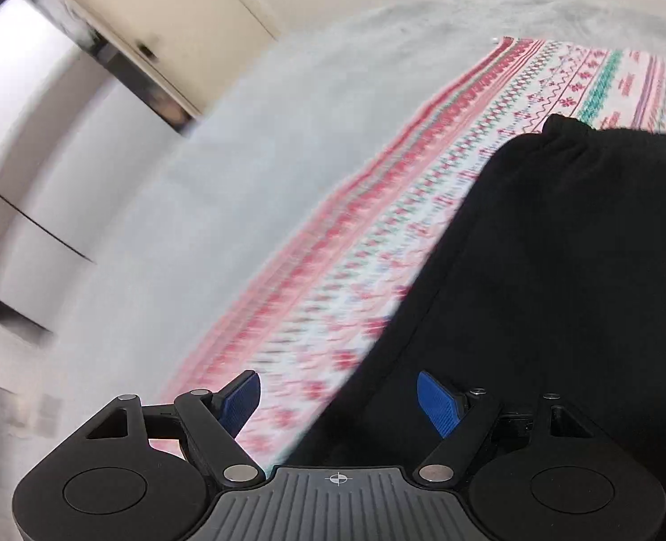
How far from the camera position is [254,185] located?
0.40m

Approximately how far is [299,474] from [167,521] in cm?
2.7

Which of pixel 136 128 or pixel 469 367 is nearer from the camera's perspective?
pixel 469 367

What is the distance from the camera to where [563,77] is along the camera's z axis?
0.21 meters

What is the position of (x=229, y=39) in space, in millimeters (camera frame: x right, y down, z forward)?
(-603, -1353, 1544)

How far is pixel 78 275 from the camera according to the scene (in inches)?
56.52

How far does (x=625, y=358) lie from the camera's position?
0.11 m

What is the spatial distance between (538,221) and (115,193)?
5.780 feet

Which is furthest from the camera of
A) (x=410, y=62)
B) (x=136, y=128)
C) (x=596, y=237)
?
(x=136, y=128)

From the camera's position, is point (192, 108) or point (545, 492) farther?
point (192, 108)

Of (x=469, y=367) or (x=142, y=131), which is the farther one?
(x=142, y=131)

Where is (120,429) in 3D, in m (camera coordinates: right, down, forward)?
(-0.060, 0.043, 0.072)

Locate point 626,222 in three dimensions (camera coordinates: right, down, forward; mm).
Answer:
(165, -32, 134)

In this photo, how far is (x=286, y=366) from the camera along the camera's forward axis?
0.23 meters

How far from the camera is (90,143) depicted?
48.53 inches

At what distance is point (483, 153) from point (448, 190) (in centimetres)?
4.3

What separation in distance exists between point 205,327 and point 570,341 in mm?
305

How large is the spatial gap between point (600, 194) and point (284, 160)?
0.33m

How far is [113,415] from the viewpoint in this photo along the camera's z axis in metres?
0.07

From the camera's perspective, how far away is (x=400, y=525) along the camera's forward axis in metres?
0.04

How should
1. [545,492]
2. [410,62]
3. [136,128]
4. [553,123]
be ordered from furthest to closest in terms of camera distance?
[136,128], [410,62], [553,123], [545,492]

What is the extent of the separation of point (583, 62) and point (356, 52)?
35.4cm

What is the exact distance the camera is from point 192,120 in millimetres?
1481
